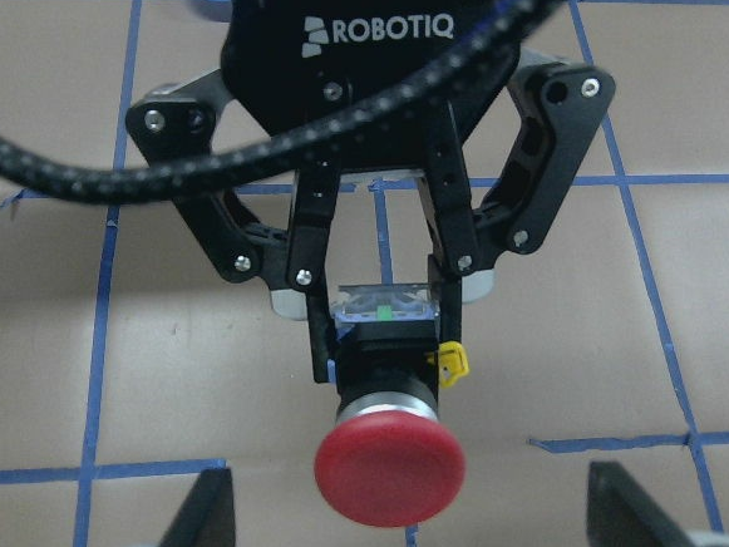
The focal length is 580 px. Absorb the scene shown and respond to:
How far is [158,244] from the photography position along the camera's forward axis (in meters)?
0.51

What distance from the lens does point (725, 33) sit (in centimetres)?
65.4

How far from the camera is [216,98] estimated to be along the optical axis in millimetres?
162

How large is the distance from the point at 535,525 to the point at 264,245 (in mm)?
365

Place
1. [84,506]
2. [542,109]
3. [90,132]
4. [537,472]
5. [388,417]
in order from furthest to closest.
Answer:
[90,132], [537,472], [84,506], [542,109], [388,417]

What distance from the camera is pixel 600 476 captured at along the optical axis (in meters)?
0.14

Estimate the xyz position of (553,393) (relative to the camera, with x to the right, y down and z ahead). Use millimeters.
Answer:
(156, 99, 481)

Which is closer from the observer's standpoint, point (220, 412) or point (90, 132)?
point (220, 412)

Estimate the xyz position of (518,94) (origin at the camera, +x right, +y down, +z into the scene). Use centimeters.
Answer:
(4.7, -5.4, 17.6)

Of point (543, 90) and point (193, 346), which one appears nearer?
point (543, 90)

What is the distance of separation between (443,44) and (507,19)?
0.08 meters

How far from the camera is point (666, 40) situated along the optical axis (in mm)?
643

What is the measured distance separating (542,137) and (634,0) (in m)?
0.61

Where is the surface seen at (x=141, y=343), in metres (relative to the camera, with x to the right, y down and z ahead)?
(-0.181, 0.056, 0.473)

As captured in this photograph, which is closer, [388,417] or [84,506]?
[388,417]

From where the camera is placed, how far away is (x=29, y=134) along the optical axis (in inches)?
21.23

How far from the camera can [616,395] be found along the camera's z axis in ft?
1.59

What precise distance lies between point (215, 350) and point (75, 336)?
0.11 metres

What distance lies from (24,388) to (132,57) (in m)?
0.33

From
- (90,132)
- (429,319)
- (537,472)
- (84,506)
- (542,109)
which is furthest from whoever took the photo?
(90,132)

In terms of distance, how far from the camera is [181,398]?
1.503 feet

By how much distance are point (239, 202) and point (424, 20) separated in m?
0.08

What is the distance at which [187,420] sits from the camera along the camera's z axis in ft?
1.48
